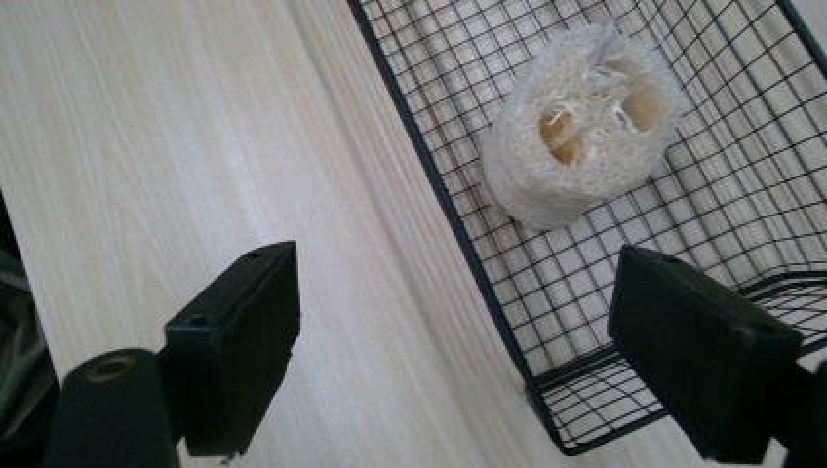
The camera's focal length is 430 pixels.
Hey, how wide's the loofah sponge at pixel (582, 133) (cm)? 5.8 centimeters
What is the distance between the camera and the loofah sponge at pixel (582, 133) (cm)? 15.5 centimeters
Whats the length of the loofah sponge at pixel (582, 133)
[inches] 3.5 inches
